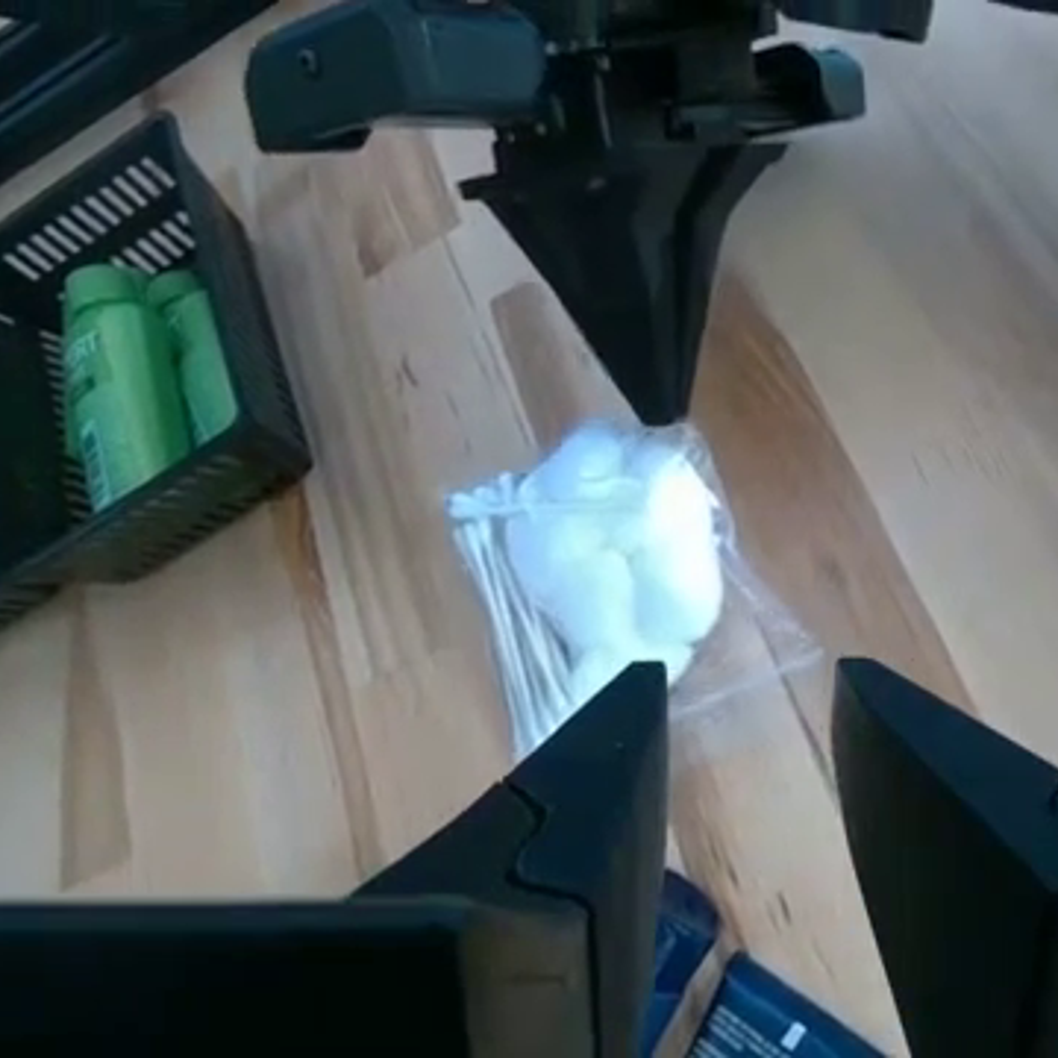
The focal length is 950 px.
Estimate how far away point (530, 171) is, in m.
0.220
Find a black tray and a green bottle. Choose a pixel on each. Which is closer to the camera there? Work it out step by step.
Black tray: at (136, 210), depth ≈ 37.3 cm
Green bottle: at (130, 442), depth ≈ 31.9 cm
Comparison: 31.9 < 37.3
Closer to the camera: green bottle
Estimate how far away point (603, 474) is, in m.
0.274
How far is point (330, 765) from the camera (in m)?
0.304
